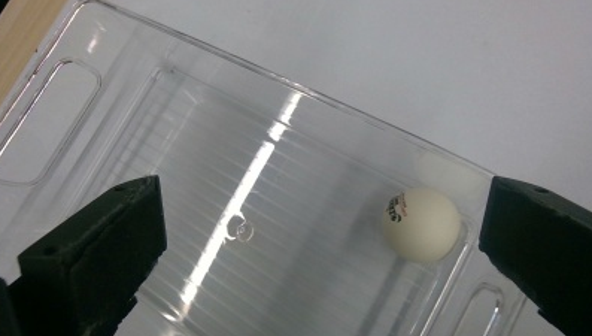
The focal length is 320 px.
**Question:** Quick check: how far is the white ball at [421, 223] from the surface at [182, 259]?
a) 28.0 inches b) 10.3 inches c) 17.0 inches d) 6.2 inches
**Answer:** d) 6.2 inches

**Question:** Quick check: how far is the surface at [177, 201] from the surface at [453, 142]?
a) 20.4 inches b) 7.6 inches c) 12.5 inches
**Answer:** b) 7.6 inches

**Question:** Depth comparison between the surface at [545, 204] and the white ball at [421, 223]: which is farther?
a) the white ball at [421, 223] b) the surface at [545, 204]
**Answer:** a) the white ball at [421, 223]

**Question:** Figure out whether the surface at [335, 175] or the surface at [42, 211] is nearer the camera.
a) the surface at [335, 175] b) the surface at [42, 211]
**Answer:** a) the surface at [335, 175]

**Question:** Give me the depth of the surface at [182, 259].
a) 8.8 inches b) 2.0 inches c) 1.0 inches d) 4.2 inches
**Answer:** a) 8.8 inches

**Question:** Depth to the surface at [177, 201], please.
a) 15.2 inches b) 3.3 inches c) 5.5 inches d) 9.2 inches
**Answer:** d) 9.2 inches

**Question:** please estimate depth for the surface at [453, 142]
a) 13.5 inches b) 8.2 inches c) 22.4 inches
**Answer:** b) 8.2 inches

**Question:** What is the direct line distance between the surface at [42, 211] and the surface at [296, 56]?
a) 2.4 inches b) 9.2 inches c) 4.7 inches
**Answer:** b) 9.2 inches

